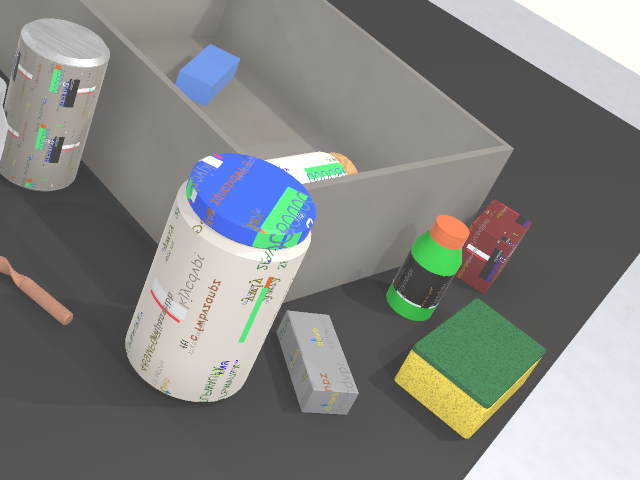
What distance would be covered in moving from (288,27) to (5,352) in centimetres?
53.6

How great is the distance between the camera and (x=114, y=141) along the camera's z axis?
77.7 centimetres

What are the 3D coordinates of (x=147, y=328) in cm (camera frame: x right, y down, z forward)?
(-11.2, 5.7, 61.8)

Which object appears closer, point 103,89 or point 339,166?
point 103,89

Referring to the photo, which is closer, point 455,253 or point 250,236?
point 250,236

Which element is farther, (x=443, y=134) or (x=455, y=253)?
(x=443, y=134)

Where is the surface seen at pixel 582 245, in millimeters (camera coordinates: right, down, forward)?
(287, 6, 1043)

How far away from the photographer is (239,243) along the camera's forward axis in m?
0.56

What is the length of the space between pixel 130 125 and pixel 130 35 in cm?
29.3

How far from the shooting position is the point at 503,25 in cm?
481.1

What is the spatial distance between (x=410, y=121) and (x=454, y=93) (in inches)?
13.23

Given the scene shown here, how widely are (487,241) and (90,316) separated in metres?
0.37

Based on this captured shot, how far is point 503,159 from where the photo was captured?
87.0cm

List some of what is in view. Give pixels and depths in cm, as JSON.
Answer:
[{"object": "box", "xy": [316, 363], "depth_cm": 68.2}, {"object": "bottle", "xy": [428, 269], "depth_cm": 78.2}]

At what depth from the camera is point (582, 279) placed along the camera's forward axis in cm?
98.1

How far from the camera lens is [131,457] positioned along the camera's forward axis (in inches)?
23.03

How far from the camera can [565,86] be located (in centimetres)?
144.1

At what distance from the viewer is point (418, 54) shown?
1.31 meters
